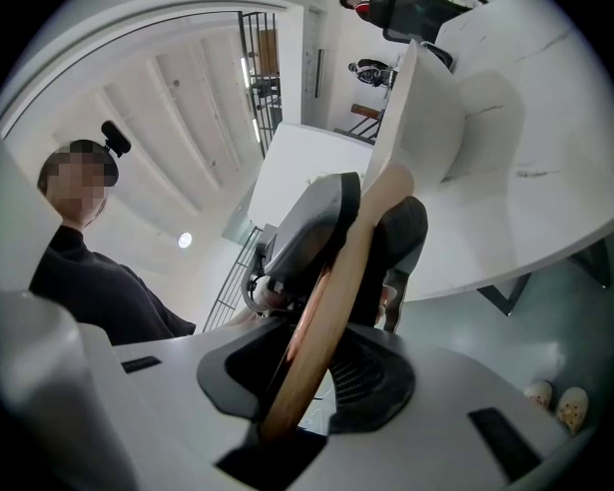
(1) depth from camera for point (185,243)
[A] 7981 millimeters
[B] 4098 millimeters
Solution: [B]
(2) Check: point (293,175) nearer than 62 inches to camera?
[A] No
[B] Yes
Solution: [A]
